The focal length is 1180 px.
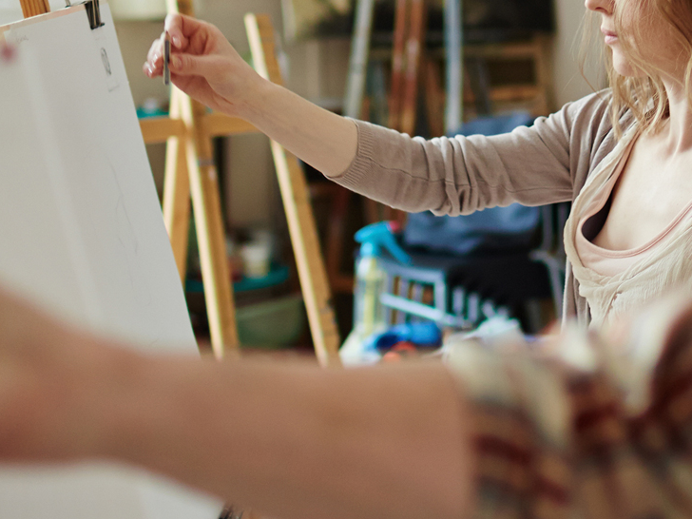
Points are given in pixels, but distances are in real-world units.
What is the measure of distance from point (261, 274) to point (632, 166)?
2236 mm

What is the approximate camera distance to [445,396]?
0.60m

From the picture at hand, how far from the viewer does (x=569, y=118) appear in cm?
163

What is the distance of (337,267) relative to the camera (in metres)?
3.82

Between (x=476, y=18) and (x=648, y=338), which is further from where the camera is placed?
(x=476, y=18)

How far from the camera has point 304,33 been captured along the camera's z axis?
361 cm

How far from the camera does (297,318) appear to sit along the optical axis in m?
3.71

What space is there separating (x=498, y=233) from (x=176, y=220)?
3.94ft

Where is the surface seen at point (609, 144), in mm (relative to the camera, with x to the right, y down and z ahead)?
(358, -157, 1572)

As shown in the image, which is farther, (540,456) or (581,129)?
(581,129)

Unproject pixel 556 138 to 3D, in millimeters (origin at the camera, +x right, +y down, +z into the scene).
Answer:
(294, -169, 1621)

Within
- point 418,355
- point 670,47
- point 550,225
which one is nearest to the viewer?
point 670,47

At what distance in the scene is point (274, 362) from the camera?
58cm

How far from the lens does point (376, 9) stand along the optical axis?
11.9ft

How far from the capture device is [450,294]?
304 centimetres

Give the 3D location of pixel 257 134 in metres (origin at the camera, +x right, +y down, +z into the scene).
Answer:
(-0.28, -0.40, 3.79)

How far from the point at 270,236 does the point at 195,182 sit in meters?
1.75

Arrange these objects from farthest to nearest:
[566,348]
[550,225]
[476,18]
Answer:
1. [476,18]
2. [550,225]
3. [566,348]

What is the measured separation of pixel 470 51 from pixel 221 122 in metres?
1.85

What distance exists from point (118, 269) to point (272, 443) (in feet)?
2.12

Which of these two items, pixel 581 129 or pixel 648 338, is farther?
pixel 581 129

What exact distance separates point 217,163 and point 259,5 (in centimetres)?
52

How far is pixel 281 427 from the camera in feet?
1.82
